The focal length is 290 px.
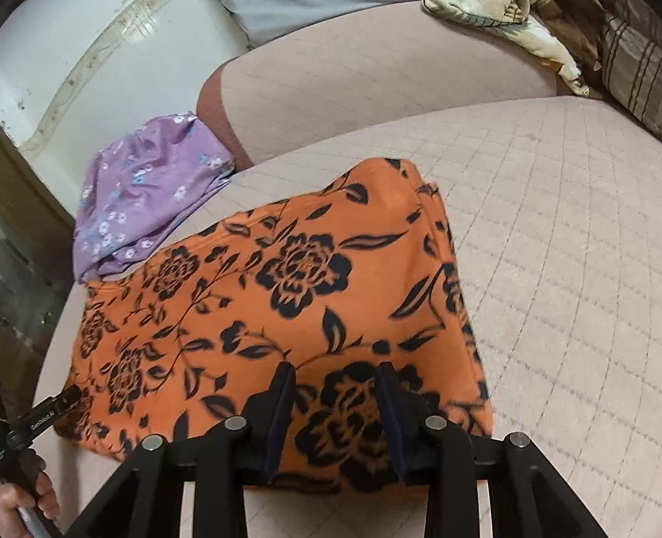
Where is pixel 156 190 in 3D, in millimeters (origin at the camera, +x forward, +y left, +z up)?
(441, 321, 152)

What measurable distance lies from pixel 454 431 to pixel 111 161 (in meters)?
0.84

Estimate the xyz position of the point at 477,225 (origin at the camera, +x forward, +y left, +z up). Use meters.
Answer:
(0.214, -0.122, 0.038)

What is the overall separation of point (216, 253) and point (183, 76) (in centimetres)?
69.6

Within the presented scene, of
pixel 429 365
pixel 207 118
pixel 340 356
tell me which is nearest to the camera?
pixel 429 365

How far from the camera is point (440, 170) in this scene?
278mm

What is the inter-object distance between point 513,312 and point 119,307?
429 millimetres

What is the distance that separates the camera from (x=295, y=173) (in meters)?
0.39

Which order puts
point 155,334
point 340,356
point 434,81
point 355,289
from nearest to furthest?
point 340,356
point 355,289
point 155,334
point 434,81

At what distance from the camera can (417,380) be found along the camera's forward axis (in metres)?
0.12

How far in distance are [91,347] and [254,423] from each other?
0.36 metres

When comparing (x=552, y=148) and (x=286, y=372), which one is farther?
(x=552, y=148)

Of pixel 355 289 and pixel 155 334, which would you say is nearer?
pixel 355 289

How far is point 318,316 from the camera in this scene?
18.5 centimetres

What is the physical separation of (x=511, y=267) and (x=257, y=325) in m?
0.19

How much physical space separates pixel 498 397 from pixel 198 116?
630mm

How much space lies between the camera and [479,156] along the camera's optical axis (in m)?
0.27

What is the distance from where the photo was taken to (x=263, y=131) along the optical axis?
1.522ft

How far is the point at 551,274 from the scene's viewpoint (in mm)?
160

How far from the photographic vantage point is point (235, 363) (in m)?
0.18

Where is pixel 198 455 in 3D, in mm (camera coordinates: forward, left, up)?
(54, 34, -46)

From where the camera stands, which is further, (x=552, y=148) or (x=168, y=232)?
(x=168, y=232)

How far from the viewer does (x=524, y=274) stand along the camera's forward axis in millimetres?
170
